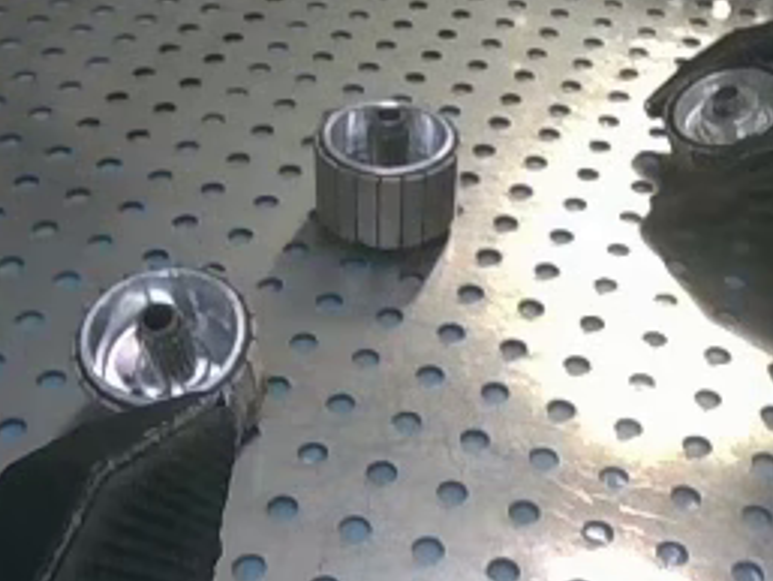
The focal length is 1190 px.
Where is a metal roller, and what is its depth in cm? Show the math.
Location: (383, 152)
Opposite edges: (386, 100), (386, 248)
Span in pixels = 248 - 100 = 148 px
True span ≈ 3.8 cm
Distance from the camera = focal length * true span / span in pixels = 1190 * 3.8 / 148 = 30.6 cm
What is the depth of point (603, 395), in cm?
25.9
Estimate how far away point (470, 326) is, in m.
0.273
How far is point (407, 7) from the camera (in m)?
0.389
